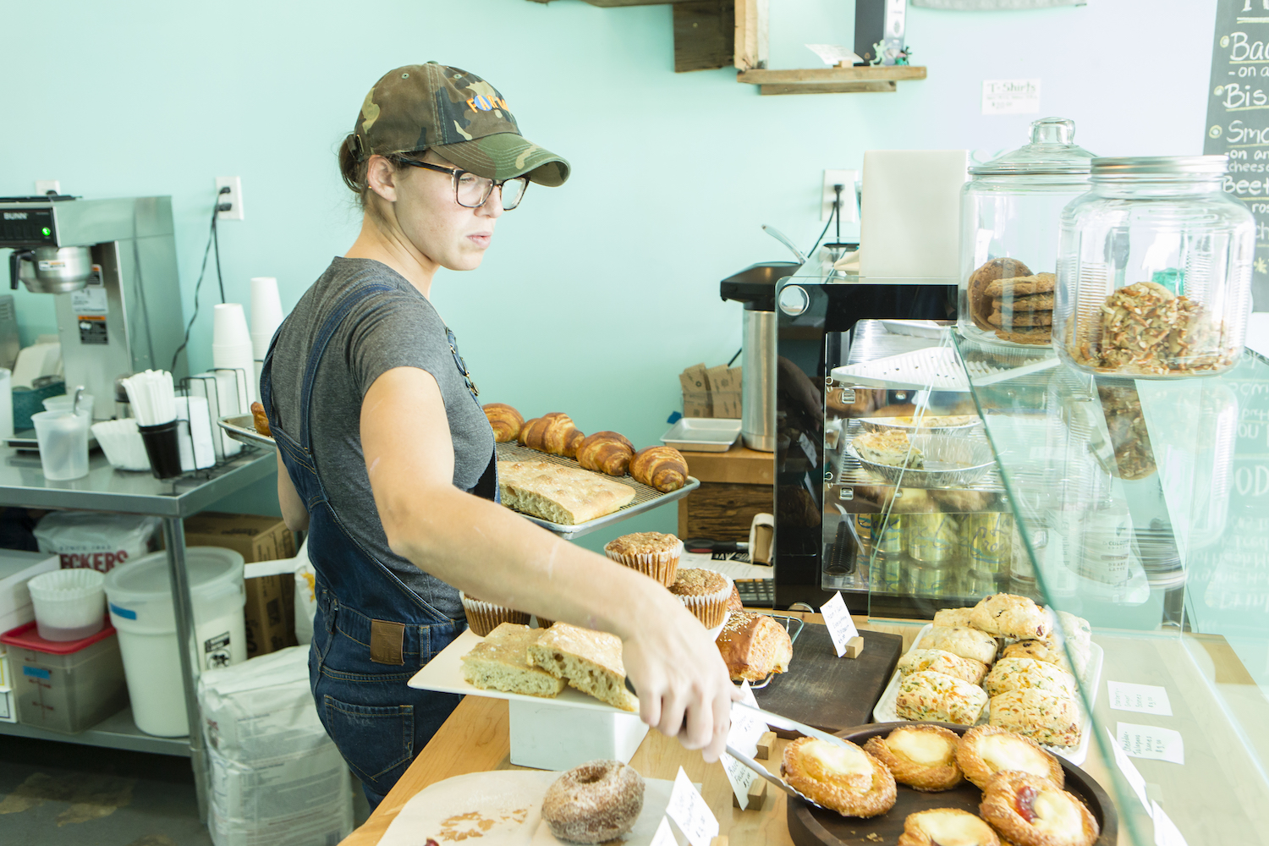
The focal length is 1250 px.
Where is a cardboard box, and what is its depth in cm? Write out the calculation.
Pixel: (261, 589)
Edge pixels: (228, 513), (287, 645)
Apparent size = √((287 − 228)² + (645 − 513)²) = 145 px
Physical size ≈ 32.8 cm
Depth = focal length × physical size / apparent size = 1250 × 32.8 / 145 = 282.8 cm
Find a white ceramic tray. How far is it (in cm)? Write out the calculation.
Pixel: (1068, 755)
Edge pixels: (881, 694), (1086, 711)
Apparent size = √((1086 − 881)² + (711 − 694)²) = 206 px
Physical size ≈ 22.8 cm
Depth = focal length × physical size / apparent size = 1250 × 22.8 / 206 = 138.3 cm
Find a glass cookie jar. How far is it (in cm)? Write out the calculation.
Pixel: (1018, 235)
Edge pixels: (990, 342), (1048, 118)
Apparent size = √((1048 − 990)² + (342 − 118)²) = 231 px
Physical size ≈ 27.7 cm
Depth = focal length × physical size / apparent size = 1250 × 27.7 / 231 = 149.9 cm
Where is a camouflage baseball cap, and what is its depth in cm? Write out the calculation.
Pixel: (451, 126)
Edge pixels: (367, 98), (568, 164)
Apparent size = √((568 − 367)² + (164 − 98)²) = 212 px
Physical size ≈ 24.6 cm
Depth = focal length × physical size / apparent size = 1250 × 24.6 / 212 = 145.0 cm
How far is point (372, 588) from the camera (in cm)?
155.7
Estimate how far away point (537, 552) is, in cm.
112.0
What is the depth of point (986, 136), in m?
2.613
